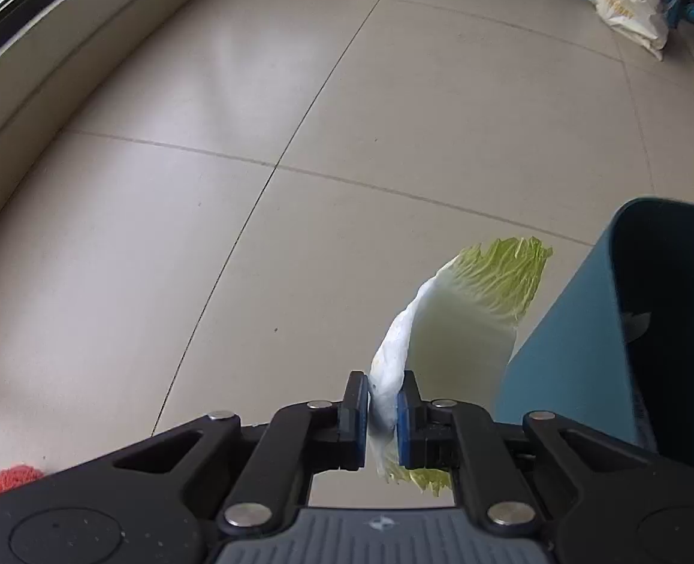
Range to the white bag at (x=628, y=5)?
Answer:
788 mm
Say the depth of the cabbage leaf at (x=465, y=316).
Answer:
159 mm
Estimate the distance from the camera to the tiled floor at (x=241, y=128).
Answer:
670 mm
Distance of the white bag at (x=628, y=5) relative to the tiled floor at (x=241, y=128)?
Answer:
963 mm
